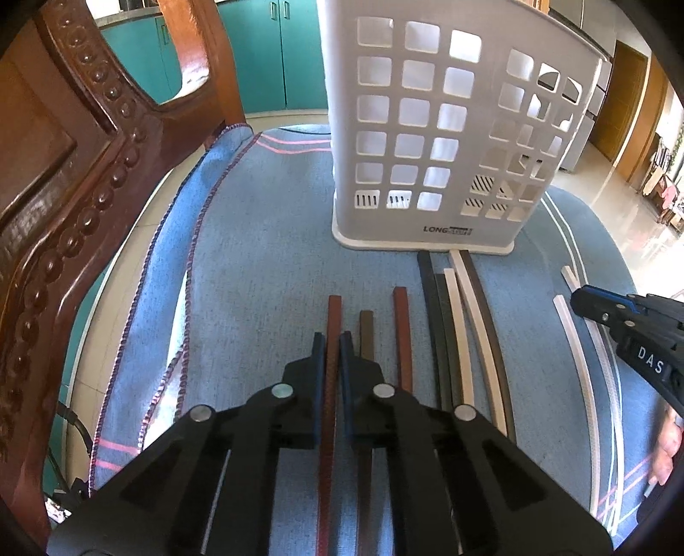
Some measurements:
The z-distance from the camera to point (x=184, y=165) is 94.1 cm.
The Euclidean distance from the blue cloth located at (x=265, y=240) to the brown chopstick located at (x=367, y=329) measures 7.4 cm.
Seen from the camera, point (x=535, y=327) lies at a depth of 10.9 cm.
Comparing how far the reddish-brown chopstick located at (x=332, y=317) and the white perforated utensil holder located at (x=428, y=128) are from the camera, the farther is the reddish-brown chopstick.
